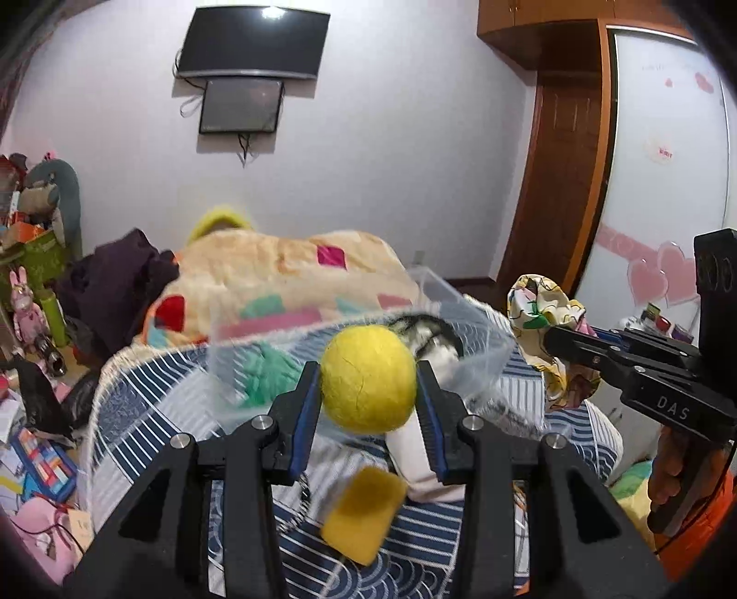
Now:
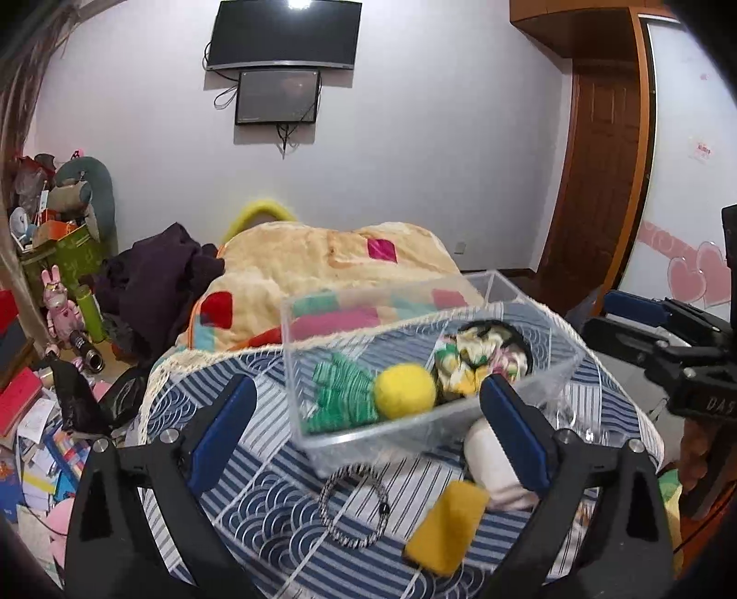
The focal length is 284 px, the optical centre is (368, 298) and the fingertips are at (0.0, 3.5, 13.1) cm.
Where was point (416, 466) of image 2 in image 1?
[338, 455]
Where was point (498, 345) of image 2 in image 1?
[427, 338]
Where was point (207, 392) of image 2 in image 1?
[153, 386]
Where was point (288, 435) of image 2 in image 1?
[218, 422]
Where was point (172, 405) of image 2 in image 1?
[120, 397]
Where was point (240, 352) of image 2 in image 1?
[184, 348]
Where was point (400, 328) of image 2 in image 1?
[334, 325]
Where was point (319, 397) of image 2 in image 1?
[247, 386]
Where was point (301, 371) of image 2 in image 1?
[235, 363]
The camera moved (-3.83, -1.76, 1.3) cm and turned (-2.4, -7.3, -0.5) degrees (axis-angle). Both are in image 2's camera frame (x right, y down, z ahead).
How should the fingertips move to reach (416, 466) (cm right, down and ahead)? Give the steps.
In image 1: (338, 455)
Lens distortion: too large to triangulate
Depth by eye ≈ 20.2 cm
Right of the camera ≈ 3.9 cm
Down from the camera ≈ 13.9 cm
Offset = (right, down, depth) - fingertips = (3.9, 13.9, 20.2) - (0.0, 3.5, 13.1) = (3.9, 10.4, 7.1) cm
Between the fingers? no
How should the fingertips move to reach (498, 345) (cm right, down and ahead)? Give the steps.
In image 1: (427, 338)
Lens distortion: too large to triangulate
Depth by eye ≈ 26.2 cm
Right of the camera ≈ 13.0 cm
Down from the camera ≈ 4.7 cm
Offset = (right, down, depth) - fingertips = (13.0, 4.7, 26.2) - (0.0, 3.5, 13.1) = (13.0, 1.2, 13.1) cm
Between the fingers? no
